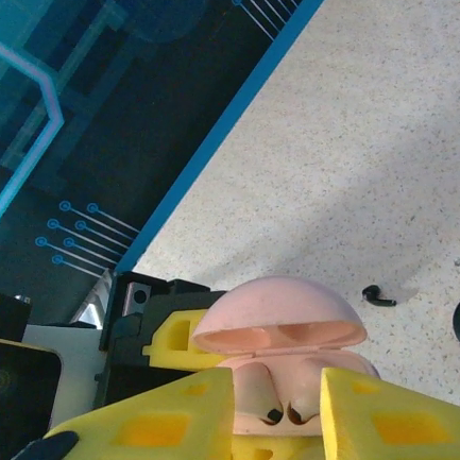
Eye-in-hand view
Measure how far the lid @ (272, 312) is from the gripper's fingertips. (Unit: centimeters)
1.8 cm.
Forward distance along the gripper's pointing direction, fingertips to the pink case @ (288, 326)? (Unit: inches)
0.7 in.
